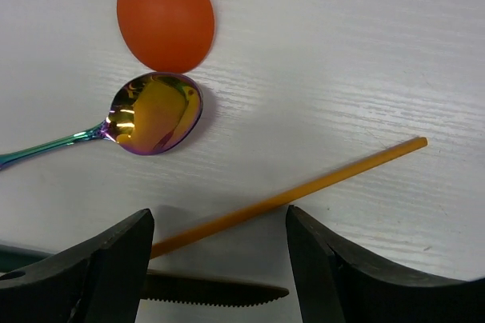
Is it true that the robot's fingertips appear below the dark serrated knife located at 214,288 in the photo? No.
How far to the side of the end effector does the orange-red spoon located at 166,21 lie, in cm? Left by 2.1cm.
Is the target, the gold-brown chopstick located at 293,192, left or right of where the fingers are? Right.
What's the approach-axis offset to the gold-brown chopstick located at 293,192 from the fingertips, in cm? ~0.7cm.
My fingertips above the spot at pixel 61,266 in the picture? Yes.
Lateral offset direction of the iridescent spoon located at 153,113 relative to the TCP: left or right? Left.
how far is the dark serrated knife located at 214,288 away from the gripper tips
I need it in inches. ~1.5in.
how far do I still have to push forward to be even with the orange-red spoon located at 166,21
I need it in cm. ~4.9cm.
